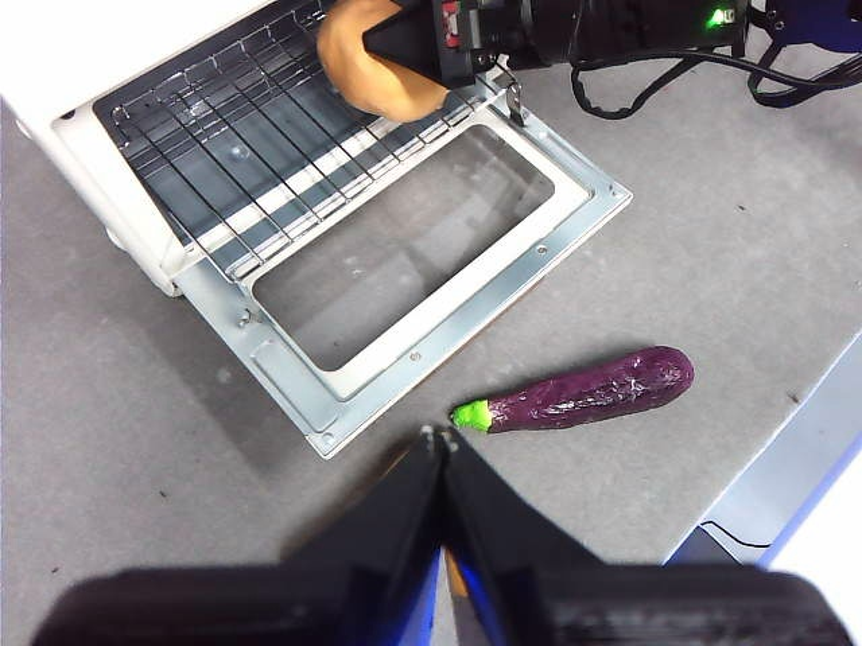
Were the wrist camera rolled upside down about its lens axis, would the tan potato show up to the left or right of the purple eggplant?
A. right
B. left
A
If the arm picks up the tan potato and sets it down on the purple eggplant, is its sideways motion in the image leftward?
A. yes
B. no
B
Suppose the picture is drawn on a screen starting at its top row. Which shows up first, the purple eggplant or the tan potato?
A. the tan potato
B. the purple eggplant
A
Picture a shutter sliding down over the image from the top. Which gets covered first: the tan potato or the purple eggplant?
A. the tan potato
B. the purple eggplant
A
